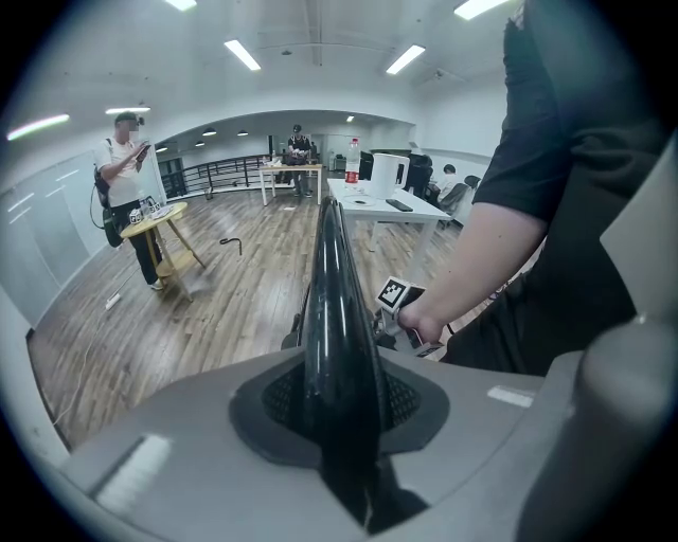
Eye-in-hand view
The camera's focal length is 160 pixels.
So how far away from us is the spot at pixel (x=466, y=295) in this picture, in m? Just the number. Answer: 0.22
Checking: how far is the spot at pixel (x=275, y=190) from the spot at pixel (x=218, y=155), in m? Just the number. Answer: 2.54
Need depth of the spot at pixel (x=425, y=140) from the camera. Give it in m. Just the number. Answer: 3.05
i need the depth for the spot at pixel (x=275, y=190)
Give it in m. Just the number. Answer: 3.98
